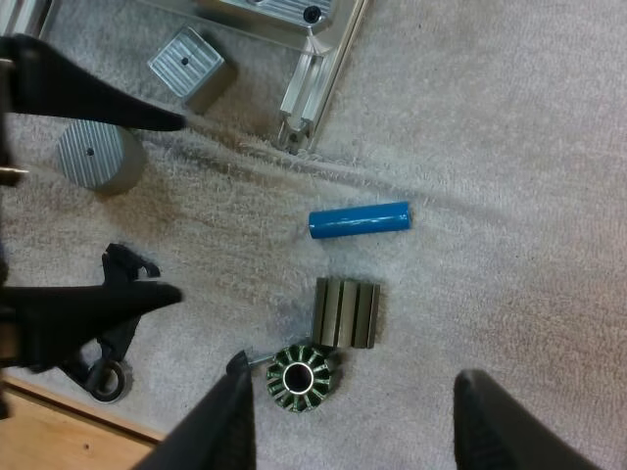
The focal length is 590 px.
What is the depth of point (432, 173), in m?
0.385
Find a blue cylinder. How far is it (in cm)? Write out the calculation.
Pixel: (386, 217)
Opposite edges: (309, 226), (410, 215)
Size in pixels = sqrt((410 - 309)^2 + (226 - 215)^2) = 102 px
Physical size: about 6.5 cm
Depth = focal length * physical size / size in pixels = 590 * 6.5 / 102 = 37.6 cm
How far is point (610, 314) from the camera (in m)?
0.358
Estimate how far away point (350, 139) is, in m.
0.398
